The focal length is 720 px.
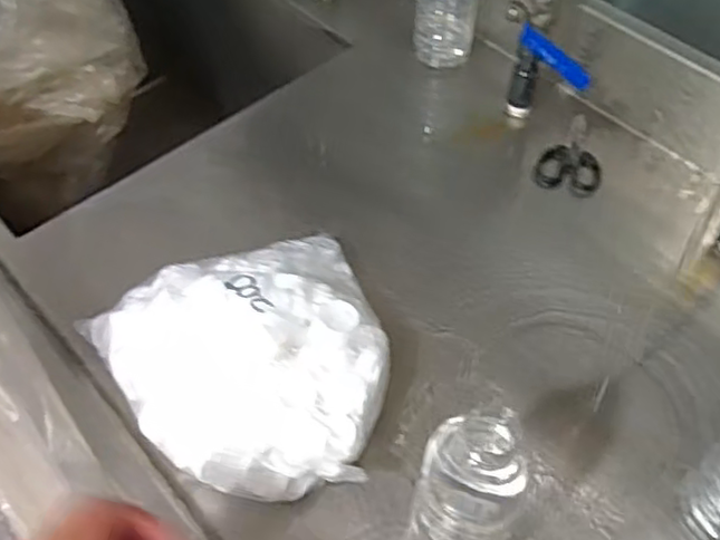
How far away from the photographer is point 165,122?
1.318 metres

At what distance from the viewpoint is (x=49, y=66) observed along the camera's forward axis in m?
0.888

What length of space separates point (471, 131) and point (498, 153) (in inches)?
1.68

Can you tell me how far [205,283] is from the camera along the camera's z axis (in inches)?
21.76

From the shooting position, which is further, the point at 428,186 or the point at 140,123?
the point at 140,123

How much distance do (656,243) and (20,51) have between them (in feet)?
2.436

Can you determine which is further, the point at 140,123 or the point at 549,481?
the point at 140,123

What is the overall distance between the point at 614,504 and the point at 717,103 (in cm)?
39.7

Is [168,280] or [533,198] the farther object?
[533,198]

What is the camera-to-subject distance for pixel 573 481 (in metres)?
0.539

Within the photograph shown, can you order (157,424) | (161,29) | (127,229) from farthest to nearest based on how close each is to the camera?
(161,29)
(127,229)
(157,424)

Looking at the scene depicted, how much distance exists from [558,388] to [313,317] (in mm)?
208

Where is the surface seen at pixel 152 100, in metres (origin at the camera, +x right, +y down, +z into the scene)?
(-0.368, -0.300, 1.286)

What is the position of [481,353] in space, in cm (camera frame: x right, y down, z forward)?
(10.1, 6.9, 59.9)

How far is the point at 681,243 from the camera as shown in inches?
27.16

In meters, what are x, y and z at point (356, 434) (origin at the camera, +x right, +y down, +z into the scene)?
(-0.002, 0.116, 0.510)

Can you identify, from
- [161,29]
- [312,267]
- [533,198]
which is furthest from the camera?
[161,29]

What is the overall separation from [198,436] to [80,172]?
0.628 metres

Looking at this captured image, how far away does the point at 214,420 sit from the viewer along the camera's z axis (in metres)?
0.511

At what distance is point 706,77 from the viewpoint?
0.689 meters

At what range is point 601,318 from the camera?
2.041 ft

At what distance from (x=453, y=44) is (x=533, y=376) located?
0.409m

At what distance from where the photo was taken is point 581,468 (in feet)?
1.789
